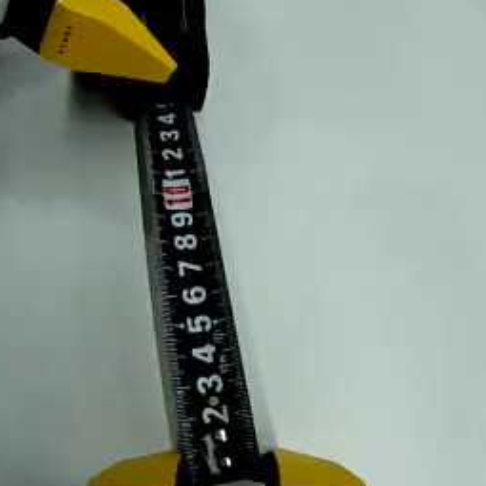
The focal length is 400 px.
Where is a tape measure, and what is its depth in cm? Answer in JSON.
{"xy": [195, 321], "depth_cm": 12.1}
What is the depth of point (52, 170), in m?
0.164
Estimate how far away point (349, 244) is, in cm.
15.1
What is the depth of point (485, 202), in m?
0.161
